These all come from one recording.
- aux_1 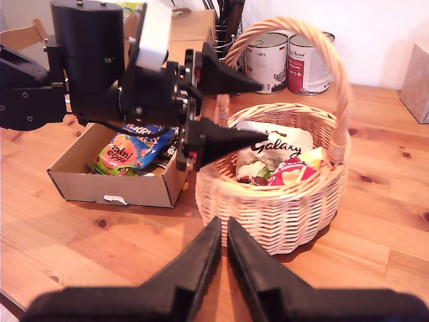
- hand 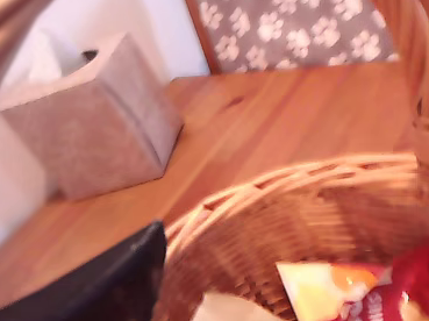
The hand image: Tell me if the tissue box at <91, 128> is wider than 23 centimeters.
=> No
